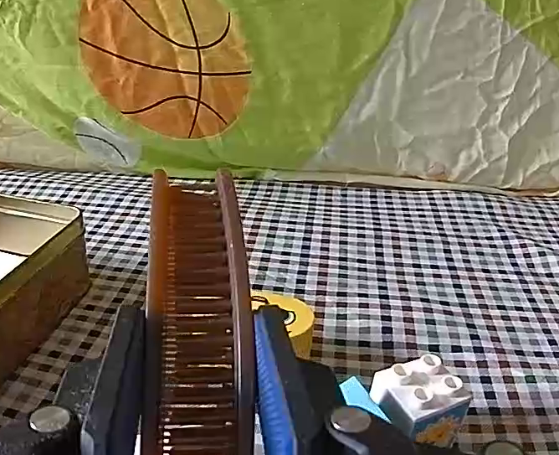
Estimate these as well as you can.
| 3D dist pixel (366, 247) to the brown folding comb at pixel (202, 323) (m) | 0.29 |
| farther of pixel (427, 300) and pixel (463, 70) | pixel (463, 70) |
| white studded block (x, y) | (423, 395) |
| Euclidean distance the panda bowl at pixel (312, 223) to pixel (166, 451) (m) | not in frame |
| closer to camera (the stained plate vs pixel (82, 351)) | stained plate not visible |
